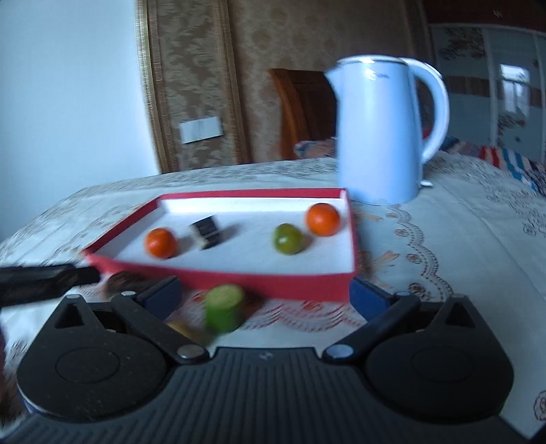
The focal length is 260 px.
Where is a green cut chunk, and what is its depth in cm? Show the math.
Location: (224, 313)
Edges: (203, 309), (242, 309)
Apparent size = 242 − 203 = 39 px
Physical size ≈ 3.0 cm
Depth = focal length × physical size / apparent size = 260 × 3.0 / 39 = 20.0 cm
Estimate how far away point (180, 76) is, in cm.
91.1
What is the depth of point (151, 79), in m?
0.841
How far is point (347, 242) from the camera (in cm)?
28.4
